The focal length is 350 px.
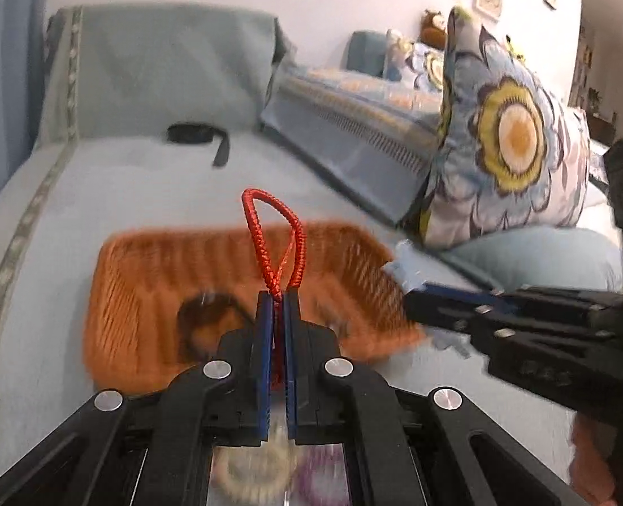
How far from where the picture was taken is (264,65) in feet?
3.462

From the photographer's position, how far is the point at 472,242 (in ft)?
1.675

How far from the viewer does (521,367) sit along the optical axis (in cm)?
10.0

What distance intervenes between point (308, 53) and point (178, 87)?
0.608m

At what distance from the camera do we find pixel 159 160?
0.732m

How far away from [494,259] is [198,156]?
2.226 ft

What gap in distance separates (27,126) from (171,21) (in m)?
0.575

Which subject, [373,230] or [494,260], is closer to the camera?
[494,260]

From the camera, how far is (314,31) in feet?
4.000

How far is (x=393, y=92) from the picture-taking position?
740 mm

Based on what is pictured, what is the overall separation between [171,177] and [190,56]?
1.822ft

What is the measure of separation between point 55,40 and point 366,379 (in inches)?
48.49

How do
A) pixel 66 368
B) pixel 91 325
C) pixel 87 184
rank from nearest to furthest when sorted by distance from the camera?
pixel 91 325
pixel 66 368
pixel 87 184

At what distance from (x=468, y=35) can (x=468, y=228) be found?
0.974 feet

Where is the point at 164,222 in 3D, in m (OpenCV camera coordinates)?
(-0.217, -0.043, 0.483)

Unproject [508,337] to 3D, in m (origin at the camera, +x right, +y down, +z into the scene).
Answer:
(0.074, 0.033, 0.114)

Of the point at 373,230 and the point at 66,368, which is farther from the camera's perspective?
the point at 373,230

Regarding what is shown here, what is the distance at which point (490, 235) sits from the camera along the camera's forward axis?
1.679 feet

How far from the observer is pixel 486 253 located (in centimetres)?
49.1

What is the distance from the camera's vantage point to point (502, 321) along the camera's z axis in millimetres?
127

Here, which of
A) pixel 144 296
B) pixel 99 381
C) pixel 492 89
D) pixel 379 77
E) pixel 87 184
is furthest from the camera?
pixel 379 77

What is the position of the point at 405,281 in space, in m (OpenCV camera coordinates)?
(0.054, 0.017, 0.196)
